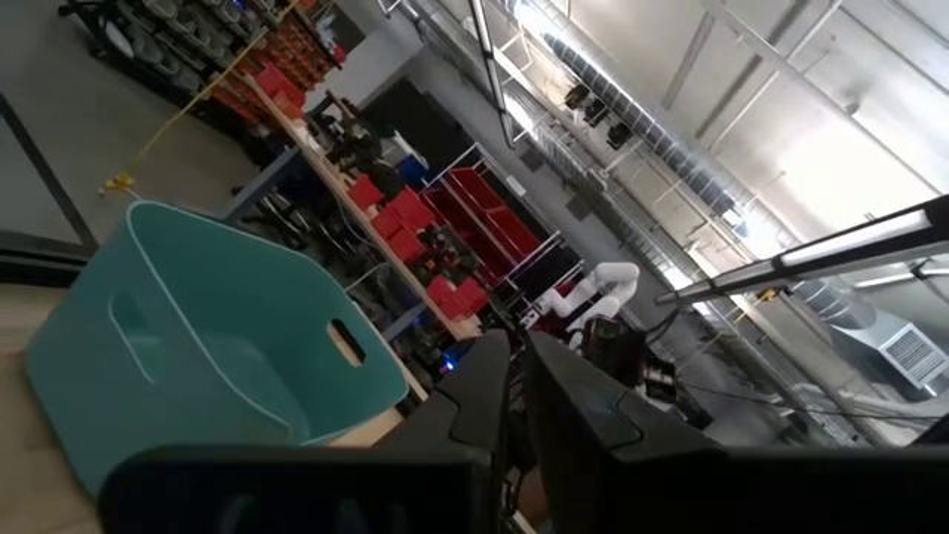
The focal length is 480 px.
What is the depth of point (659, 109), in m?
3.481
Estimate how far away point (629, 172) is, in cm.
428.3
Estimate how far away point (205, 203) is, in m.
2.824
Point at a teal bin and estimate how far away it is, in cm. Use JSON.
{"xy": [186, 355], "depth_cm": 25.9}
